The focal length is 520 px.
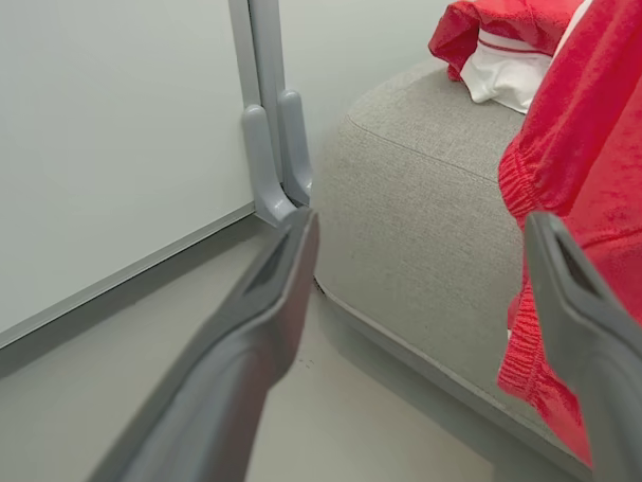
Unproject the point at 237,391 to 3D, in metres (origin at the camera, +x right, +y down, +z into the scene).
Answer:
(-0.012, 0.023, 0.080)

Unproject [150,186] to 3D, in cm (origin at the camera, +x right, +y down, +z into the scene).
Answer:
(-22.1, -7.2, 72.1)

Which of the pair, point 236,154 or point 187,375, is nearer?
point 187,375

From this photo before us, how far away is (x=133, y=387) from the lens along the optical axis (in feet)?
2.221

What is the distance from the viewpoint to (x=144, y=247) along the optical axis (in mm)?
756

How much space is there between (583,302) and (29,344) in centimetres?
80.1

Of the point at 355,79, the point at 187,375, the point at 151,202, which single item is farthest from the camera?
the point at 355,79

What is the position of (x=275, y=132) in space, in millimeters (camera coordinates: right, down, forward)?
(-67, -171, 827)

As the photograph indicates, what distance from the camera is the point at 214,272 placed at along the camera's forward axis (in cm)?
83.9

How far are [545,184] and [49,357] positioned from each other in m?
0.702

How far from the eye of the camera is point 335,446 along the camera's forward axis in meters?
0.587

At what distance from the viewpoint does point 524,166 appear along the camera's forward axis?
0.234 metres

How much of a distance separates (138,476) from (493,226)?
1.256ft

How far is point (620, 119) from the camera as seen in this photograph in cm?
18.0

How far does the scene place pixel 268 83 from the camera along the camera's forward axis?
2.541 feet

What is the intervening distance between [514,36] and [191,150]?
1.514 feet

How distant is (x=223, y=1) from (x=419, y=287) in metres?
0.455

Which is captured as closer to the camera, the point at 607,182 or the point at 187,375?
the point at 187,375

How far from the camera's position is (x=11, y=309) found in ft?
2.191

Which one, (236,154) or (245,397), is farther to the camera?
(236,154)

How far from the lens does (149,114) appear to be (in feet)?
2.217

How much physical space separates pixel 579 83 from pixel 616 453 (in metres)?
0.179

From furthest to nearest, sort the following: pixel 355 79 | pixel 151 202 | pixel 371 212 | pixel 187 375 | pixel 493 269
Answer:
pixel 355 79 → pixel 151 202 → pixel 371 212 → pixel 493 269 → pixel 187 375
